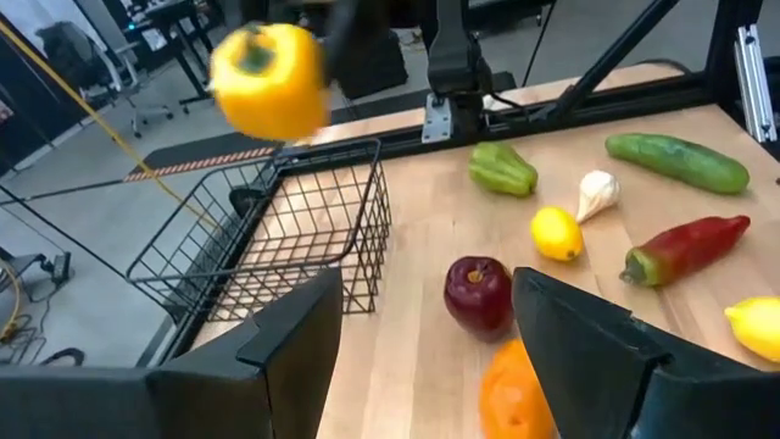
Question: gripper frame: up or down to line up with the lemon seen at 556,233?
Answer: down

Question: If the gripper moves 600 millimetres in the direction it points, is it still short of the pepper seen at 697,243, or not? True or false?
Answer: False

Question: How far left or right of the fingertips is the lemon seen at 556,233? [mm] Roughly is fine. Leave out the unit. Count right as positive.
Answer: +163

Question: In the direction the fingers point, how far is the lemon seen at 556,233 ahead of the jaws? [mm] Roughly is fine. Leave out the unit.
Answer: 297

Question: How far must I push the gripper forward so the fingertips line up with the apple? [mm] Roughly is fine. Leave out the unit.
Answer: 218

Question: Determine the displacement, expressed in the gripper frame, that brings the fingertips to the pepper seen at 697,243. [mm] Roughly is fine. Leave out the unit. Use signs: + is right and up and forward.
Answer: (+284, -92, +254)

